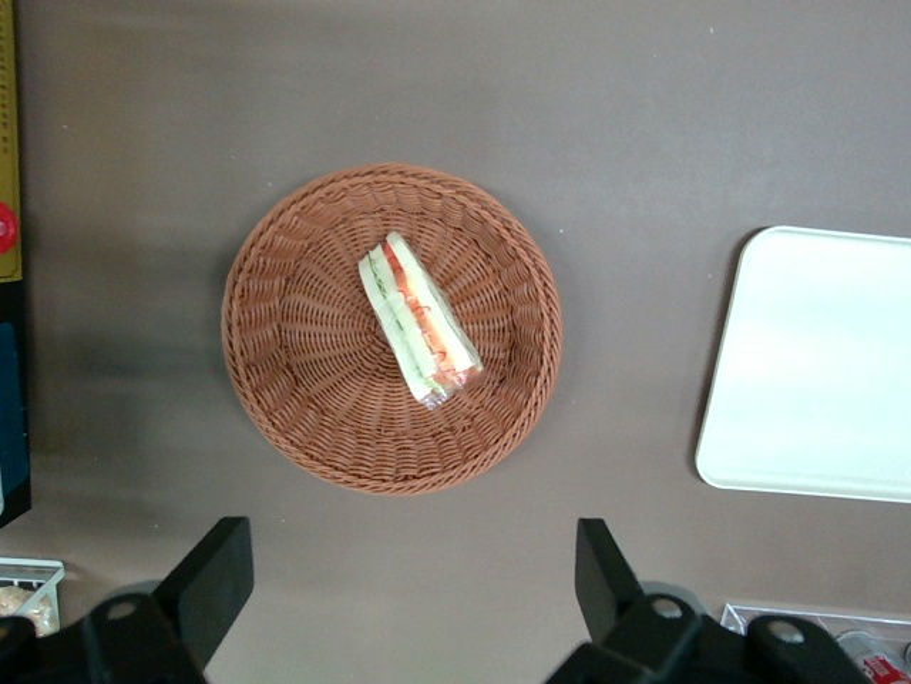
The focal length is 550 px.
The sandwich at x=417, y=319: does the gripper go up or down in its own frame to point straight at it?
Up.

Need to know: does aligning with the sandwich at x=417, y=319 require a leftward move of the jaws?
Yes.

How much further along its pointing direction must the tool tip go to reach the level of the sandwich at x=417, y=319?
About 27.8 cm.

